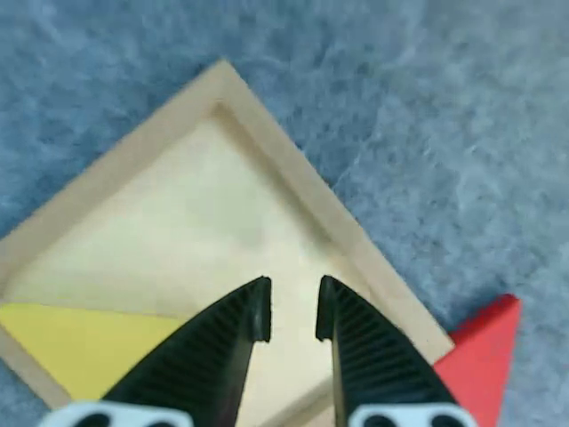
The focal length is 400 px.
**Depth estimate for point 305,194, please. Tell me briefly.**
Close to 134 millimeters.

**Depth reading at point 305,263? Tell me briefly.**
About 137 millimeters.

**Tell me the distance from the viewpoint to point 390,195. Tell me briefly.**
That's 137 millimeters.

